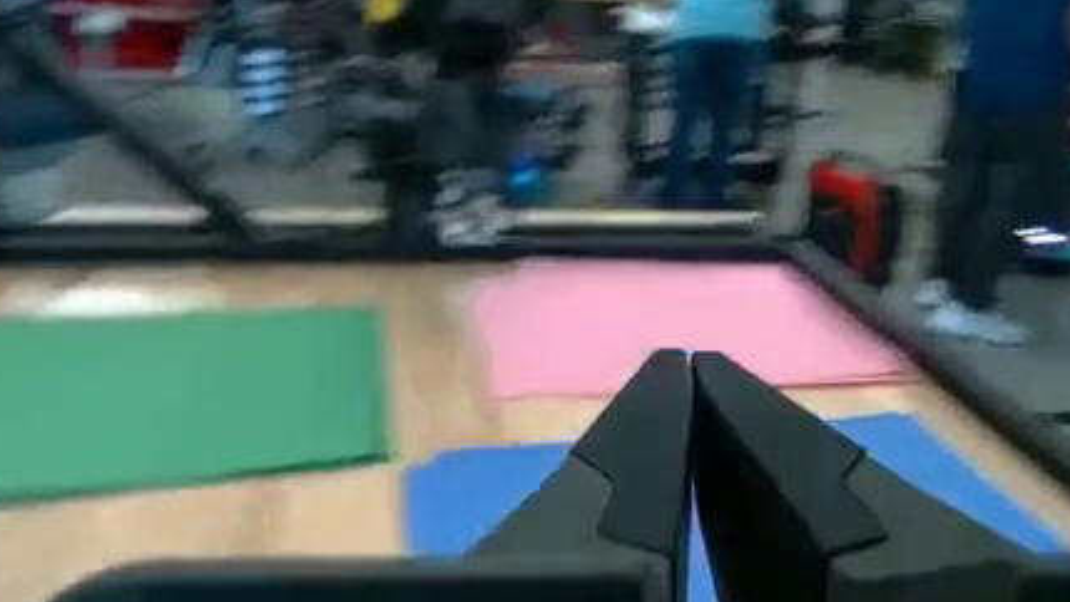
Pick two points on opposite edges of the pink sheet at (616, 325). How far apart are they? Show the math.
Physical size ≈ 31.3 cm
Edge pixels: (479, 330), (852, 318)
Size in pixels = √((852 - 479)² + (330 - 318)²) = 373 px
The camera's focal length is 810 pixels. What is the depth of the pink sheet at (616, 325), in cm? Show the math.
Depth = focal length · physical size / size in pixels = 810 · 31.3 / 373 = 68.0 cm
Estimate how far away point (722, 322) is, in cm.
66.0
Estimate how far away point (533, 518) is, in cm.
6.2
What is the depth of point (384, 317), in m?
0.617
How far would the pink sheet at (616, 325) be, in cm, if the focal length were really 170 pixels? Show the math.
Depth = focal length · physical size / size in pixels = 170 · 31.3 / 373 = 14.3 cm
